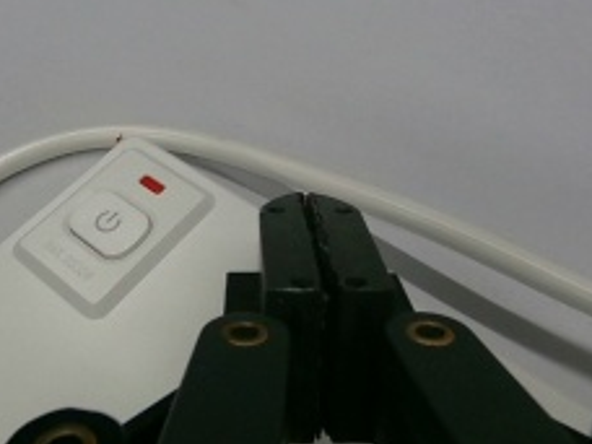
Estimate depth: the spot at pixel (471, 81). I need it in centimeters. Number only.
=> 18.8
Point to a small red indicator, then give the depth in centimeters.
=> (151, 183), 12.9 cm
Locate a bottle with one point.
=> Not in view
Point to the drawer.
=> No drawer in view
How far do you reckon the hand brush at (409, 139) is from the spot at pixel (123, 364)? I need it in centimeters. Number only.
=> Not in the image
